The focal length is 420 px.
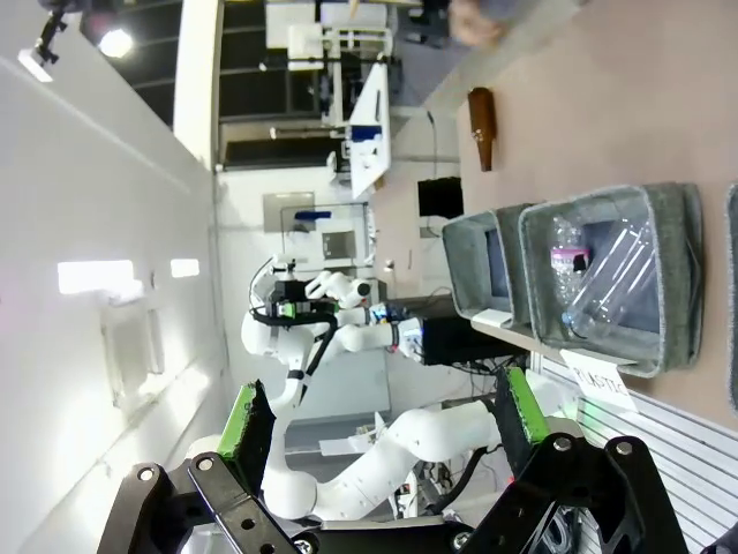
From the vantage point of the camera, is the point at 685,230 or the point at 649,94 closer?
the point at 685,230

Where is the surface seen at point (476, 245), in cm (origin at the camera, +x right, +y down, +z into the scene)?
(25.6, -9.4, 97.6)

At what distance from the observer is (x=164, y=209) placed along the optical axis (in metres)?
3.468

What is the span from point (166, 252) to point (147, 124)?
114.9 centimetres

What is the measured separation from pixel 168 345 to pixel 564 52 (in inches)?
135.26

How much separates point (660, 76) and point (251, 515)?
609mm

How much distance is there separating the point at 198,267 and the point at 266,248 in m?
1.154

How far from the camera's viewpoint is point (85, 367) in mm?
1883

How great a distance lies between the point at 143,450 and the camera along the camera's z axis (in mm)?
2363

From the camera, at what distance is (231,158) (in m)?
5.159

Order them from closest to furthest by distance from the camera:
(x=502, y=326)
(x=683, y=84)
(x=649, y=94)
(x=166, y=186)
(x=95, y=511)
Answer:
1. (x=683, y=84)
2. (x=649, y=94)
3. (x=502, y=326)
4. (x=95, y=511)
5. (x=166, y=186)

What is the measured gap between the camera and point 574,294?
2.093 feet

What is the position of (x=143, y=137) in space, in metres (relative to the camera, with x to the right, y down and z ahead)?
(-1.863, -1.215, 2.996)

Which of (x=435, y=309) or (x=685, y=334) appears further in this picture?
(x=435, y=309)

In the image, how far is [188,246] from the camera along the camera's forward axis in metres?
4.115

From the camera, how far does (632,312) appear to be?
0.519 meters

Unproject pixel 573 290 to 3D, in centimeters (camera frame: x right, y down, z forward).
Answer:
(33.5, 0.9, 63.6)

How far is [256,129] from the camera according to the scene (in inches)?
196.73

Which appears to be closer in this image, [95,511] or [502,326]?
[502,326]

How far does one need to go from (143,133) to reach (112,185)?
2.694 feet

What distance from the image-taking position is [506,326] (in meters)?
0.764

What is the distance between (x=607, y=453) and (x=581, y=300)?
615mm

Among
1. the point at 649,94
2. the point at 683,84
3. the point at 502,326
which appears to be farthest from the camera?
the point at 502,326
